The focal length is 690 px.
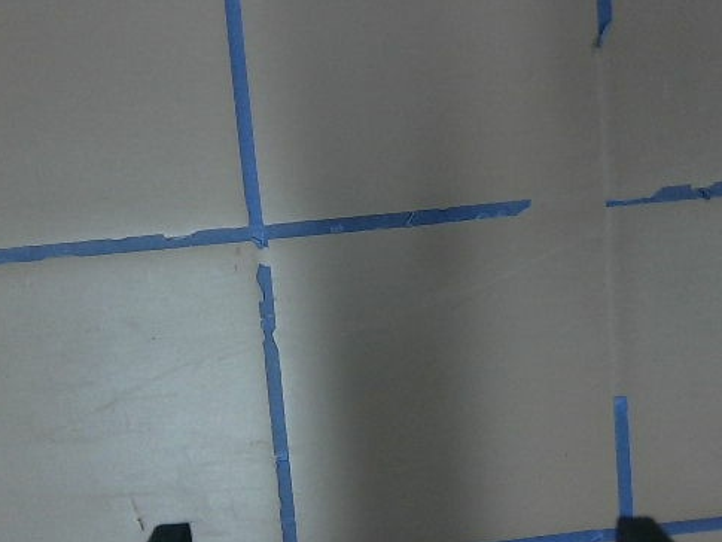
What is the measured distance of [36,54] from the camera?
44.8 cm

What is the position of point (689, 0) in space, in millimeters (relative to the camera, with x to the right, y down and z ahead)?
(219, -180, 469)

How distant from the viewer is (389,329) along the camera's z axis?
0.476 m

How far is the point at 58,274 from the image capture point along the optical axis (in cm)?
46.0

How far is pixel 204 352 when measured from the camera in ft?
1.541

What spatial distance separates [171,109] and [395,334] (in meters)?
0.212

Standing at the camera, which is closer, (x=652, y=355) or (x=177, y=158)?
(x=177, y=158)

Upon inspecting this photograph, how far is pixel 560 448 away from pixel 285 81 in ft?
1.041

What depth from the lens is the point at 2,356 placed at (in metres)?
0.462

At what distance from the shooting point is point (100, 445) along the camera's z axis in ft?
1.545

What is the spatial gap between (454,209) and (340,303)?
10.1 cm

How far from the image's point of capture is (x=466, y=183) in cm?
47.0

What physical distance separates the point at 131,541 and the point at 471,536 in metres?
0.240

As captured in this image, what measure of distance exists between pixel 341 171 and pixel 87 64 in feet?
0.591

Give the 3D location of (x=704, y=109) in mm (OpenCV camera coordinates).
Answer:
(233, -109, 475)

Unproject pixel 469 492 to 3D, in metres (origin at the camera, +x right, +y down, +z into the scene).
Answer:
(0.077, 0.157, 0.488)

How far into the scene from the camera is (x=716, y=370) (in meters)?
0.491

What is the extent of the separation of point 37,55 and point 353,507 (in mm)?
371

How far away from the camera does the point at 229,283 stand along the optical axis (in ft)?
1.532
